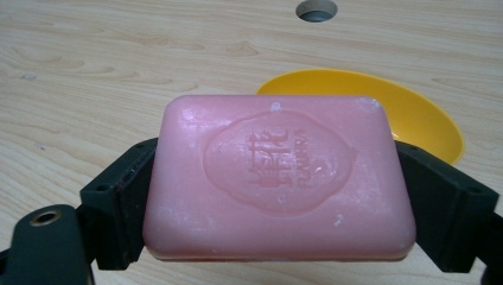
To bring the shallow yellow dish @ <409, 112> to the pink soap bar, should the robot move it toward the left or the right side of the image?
left
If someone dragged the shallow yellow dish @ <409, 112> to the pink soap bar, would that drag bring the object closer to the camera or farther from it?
closer
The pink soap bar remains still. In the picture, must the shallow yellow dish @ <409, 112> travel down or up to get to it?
down
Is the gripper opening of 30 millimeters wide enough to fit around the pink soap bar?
no
